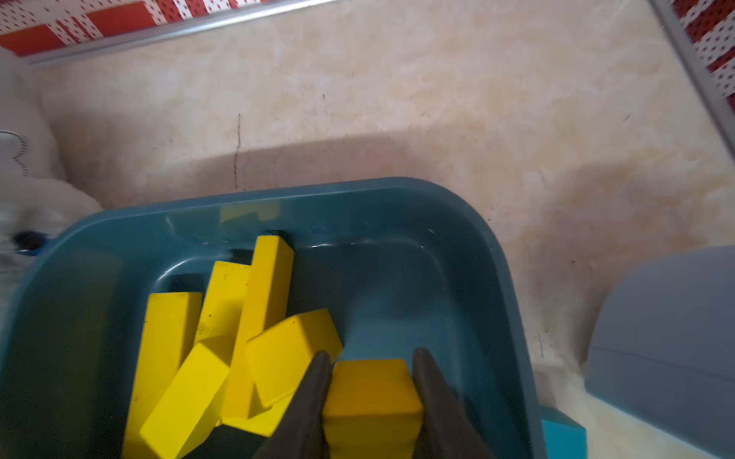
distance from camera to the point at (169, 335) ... 0.167 metres
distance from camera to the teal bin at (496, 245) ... 0.114 metres
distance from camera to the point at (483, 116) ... 0.205 metres
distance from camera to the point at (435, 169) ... 0.197 metres
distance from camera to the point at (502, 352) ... 0.114 metres
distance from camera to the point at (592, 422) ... 0.150 metres
